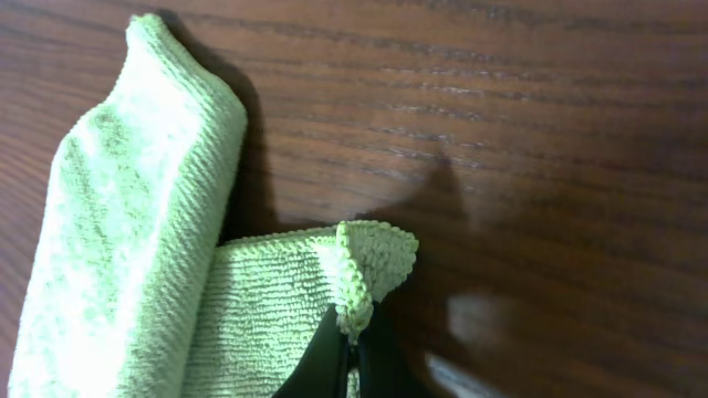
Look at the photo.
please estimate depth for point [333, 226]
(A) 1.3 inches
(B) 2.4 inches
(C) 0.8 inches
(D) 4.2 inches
D
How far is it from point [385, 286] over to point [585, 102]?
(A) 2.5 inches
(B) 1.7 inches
A
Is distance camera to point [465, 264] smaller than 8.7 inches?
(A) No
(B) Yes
B
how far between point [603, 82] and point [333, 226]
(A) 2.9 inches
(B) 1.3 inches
A
